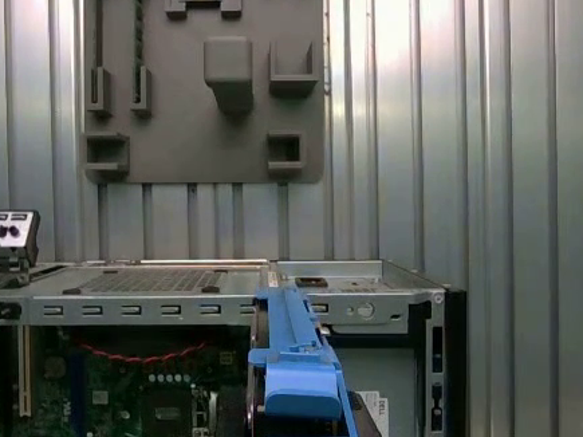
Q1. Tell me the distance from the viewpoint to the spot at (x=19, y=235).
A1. Approx. 32.5 cm

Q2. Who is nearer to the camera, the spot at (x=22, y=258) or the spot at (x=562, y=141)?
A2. The spot at (x=22, y=258)

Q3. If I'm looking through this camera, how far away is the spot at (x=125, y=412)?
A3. Approx. 44.2 cm

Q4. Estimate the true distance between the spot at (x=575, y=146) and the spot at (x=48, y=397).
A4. Approx. 50.8 cm

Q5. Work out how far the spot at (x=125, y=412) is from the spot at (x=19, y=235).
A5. Approx. 19.5 cm

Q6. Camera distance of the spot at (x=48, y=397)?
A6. Approx. 43.8 cm

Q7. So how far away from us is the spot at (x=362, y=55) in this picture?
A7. Approx. 46.8 cm

